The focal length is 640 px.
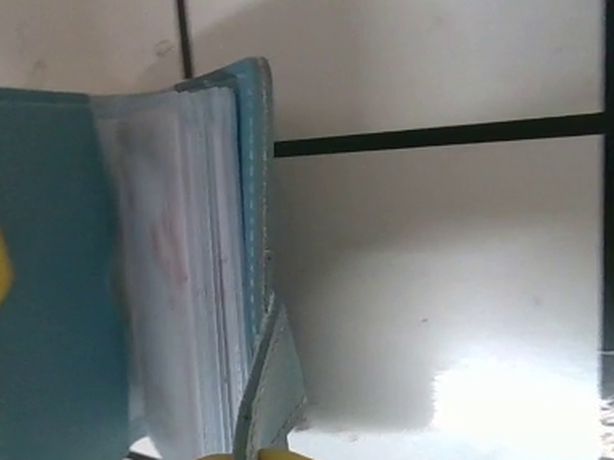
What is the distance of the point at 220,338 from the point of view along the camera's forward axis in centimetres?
13.7

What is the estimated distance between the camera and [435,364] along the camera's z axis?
148 millimetres

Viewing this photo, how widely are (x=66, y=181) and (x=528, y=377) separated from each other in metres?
0.111

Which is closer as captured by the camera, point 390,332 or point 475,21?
point 475,21

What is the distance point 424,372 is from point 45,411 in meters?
0.088

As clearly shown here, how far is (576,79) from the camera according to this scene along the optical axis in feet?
0.410

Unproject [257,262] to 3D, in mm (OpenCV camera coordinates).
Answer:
(-10, 6, 126)

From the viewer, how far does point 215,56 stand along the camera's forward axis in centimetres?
16.5

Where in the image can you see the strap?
(268, 382)

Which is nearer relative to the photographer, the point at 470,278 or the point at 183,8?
the point at 470,278

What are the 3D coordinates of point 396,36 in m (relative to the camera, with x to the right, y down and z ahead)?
(0.019, -0.041, 0.140)

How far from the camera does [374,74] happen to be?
14.4cm

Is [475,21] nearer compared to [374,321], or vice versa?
[475,21]

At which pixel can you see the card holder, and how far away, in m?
(36, 270), 0.135 m

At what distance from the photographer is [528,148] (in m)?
0.131

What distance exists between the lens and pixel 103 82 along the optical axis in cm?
18.6

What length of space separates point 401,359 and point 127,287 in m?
0.071

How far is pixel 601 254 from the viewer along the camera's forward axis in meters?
0.128
